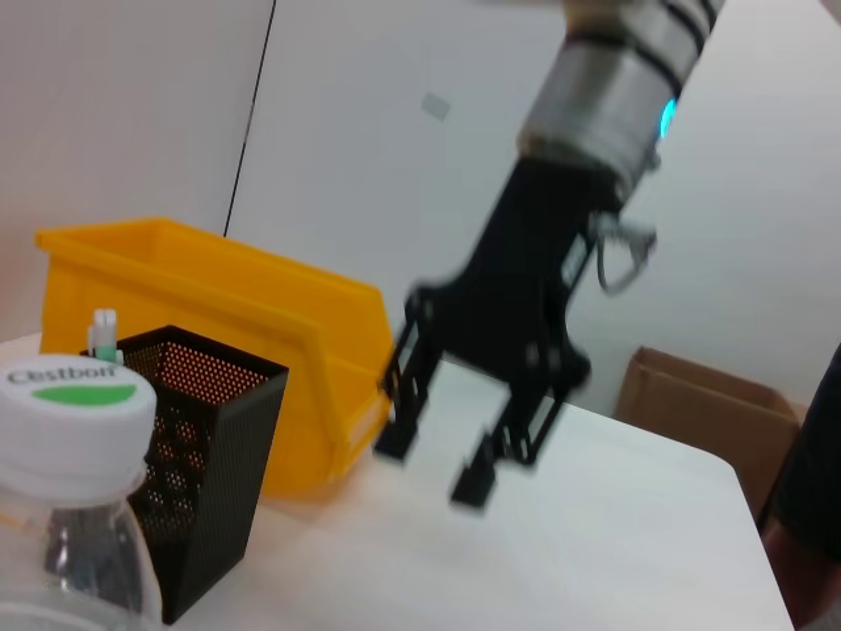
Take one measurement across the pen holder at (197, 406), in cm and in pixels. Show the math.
True size ≈ 12.2 cm
Edges: (201, 337), (219, 579)
Size in the image = √((219 − 201)² + (579 − 337)²) = 243 px
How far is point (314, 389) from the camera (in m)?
0.461
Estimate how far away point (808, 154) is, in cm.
254.9
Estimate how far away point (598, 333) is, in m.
2.798
